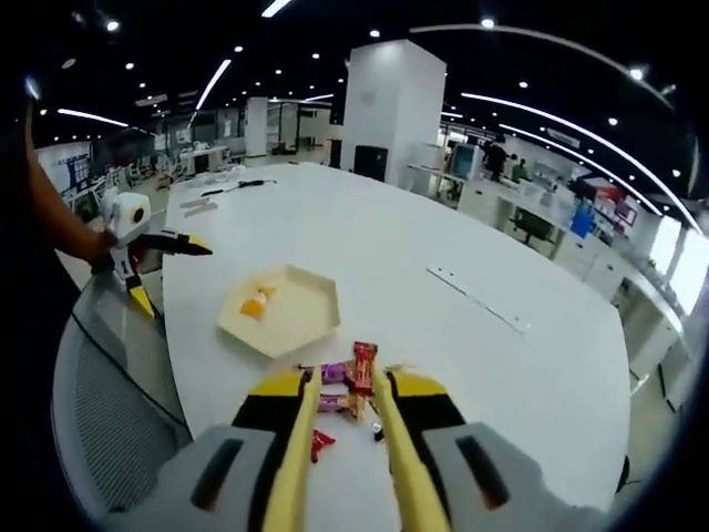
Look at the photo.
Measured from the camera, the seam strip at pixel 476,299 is 475 mm away.
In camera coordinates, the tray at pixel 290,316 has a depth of 386 mm.
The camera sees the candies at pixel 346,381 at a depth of 291 mm.
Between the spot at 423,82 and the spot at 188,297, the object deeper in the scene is the spot at 423,82.
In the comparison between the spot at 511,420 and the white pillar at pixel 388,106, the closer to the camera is the spot at 511,420.
